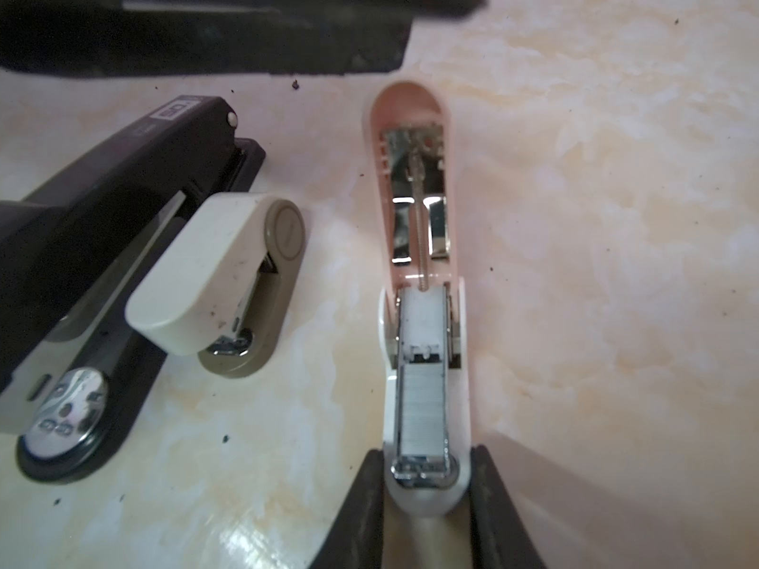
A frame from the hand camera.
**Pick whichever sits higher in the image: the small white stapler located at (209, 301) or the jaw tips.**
the small white stapler located at (209, 301)

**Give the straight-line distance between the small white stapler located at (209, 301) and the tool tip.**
roughly 78 mm

